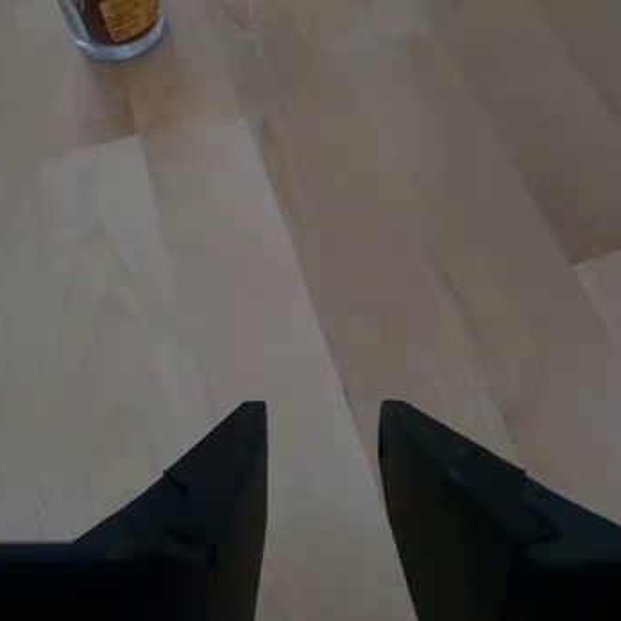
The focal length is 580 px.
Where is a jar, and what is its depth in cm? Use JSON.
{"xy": [113, 33], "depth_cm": 23.6}
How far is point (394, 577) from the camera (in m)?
0.16
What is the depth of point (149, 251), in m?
0.21
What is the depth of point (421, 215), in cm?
20.6
